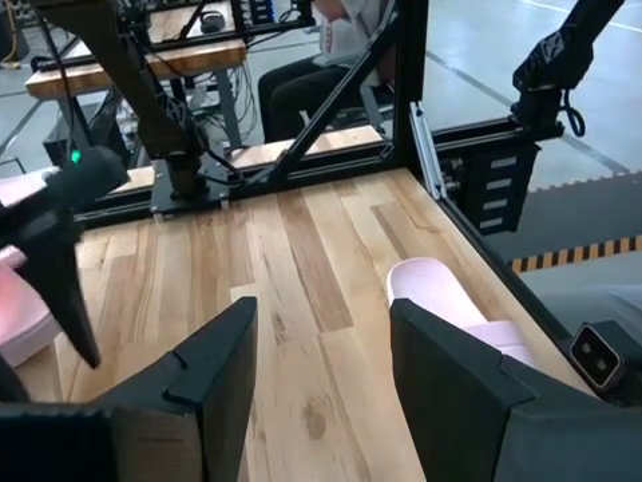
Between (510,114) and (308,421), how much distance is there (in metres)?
0.69

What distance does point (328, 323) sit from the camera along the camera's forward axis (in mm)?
494

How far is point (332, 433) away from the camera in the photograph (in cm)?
39.2

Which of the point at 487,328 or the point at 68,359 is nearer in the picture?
the point at 487,328

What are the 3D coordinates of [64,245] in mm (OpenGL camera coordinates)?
(-131, -2, -212)

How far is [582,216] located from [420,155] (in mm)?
1697

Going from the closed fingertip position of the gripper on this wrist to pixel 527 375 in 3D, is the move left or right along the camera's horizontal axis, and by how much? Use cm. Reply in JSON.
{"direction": "right", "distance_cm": 2.9}

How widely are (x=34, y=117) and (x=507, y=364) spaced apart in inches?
181.78

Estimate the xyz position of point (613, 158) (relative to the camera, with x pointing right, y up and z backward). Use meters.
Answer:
(1.606, 0.453, -2.490)

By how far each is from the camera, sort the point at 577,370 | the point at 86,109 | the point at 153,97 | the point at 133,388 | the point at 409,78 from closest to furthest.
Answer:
the point at 133,388 → the point at 577,370 → the point at 153,97 → the point at 409,78 → the point at 86,109

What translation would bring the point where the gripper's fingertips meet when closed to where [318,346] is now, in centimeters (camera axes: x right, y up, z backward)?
(-0.5, -9.4, -35.9)

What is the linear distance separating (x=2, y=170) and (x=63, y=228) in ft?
11.48

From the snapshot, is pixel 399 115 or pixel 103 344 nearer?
pixel 103 344

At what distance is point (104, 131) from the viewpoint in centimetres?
195.7

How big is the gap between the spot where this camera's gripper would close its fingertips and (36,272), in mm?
174

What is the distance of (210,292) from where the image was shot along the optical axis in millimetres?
548

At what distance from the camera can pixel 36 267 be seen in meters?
0.21

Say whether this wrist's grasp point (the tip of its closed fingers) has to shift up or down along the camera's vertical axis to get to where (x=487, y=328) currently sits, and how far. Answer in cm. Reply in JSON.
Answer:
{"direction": "down", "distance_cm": 5.7}

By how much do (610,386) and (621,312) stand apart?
0.449ft

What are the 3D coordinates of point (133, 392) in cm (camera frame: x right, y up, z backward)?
(-2.7, -2.2, -6.0)

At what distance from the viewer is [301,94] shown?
5.869 feet

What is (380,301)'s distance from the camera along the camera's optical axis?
514 mm

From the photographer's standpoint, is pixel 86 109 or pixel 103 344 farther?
pixel 86 109

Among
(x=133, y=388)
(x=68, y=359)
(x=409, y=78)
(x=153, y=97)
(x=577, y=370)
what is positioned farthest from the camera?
(x=409, y=78)

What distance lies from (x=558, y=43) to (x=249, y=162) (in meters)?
0.53

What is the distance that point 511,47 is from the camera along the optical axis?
3717mm

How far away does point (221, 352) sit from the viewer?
74 mm
